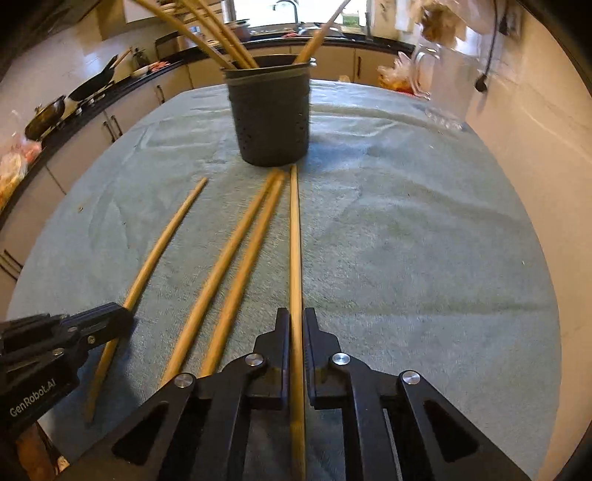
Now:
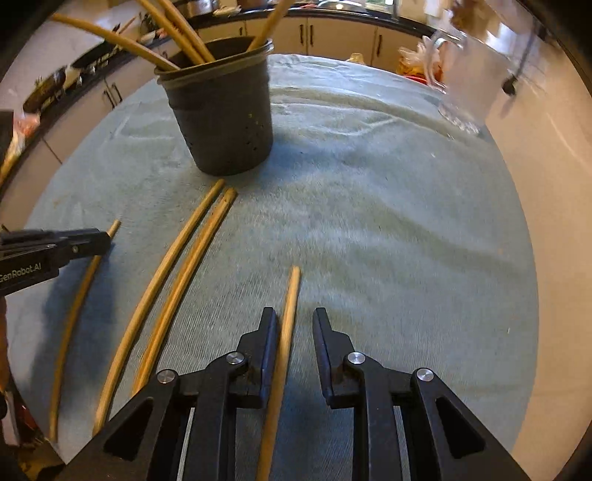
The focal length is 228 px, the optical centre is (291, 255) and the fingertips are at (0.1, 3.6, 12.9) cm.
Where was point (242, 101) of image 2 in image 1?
[291, 102]
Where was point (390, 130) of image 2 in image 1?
[395, 131]
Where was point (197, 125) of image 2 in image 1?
[254, 119]
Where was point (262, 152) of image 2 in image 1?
[304, 148]
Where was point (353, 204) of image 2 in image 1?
[385, 180]
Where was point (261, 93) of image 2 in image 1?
[304, 98]
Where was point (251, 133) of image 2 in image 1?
[299, 128]
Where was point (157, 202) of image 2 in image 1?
[211, 189]
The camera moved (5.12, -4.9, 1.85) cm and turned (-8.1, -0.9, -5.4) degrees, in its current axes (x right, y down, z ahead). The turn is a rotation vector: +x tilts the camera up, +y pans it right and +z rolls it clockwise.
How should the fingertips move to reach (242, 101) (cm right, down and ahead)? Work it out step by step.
In image 1: (291, 102)
Lens distortion: too large to triangulate
Estimated depth ≈ 12.1 cm
Right of the camera ≈ -3.2 cm
Down from the camera ≈ -10.0 cm
Offset = (right, down, depth) − fingertips = (-3.2, -10.0, 12.1) − (0.1, 3.6, 12.9) = (-3.3, -13.6, -0.8) cm
Is that point where the fingertips would close? no
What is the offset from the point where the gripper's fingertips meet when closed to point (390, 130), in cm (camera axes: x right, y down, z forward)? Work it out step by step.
In image 1: (395, 131)
Lens distortion: too large to triangulate
Estimated depth ≈ 20.3 cm
Right of the camera ≈ 10.8 cm
Down from the camera ≈ -13.6 cm
Offset = (right, down, depth) − fingertips = (10.8, -13.6, 20.3) − (0.1, 3.6, 12.9) = (10.7, -17.2, 7.4) cm
Is that point where the fingertips would close? no
